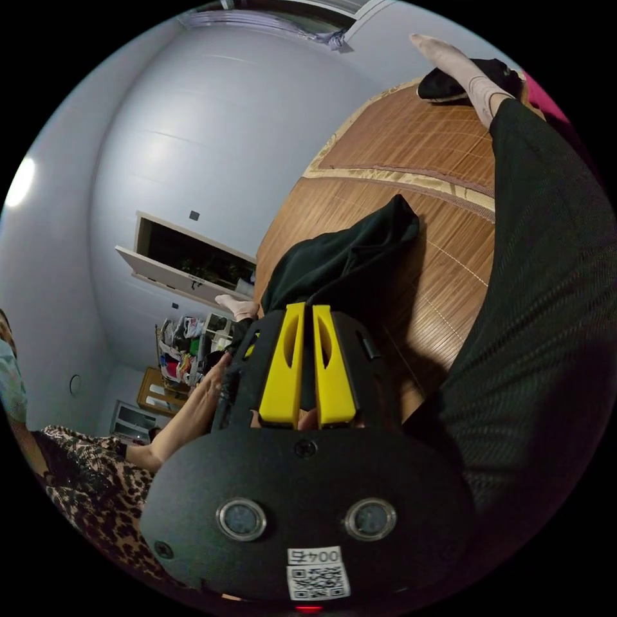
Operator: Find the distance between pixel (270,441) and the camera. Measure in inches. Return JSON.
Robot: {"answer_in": 1.8}
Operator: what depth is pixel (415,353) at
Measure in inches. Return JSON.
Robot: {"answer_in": 8.1}
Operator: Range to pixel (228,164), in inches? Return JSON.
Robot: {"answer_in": 60.7}
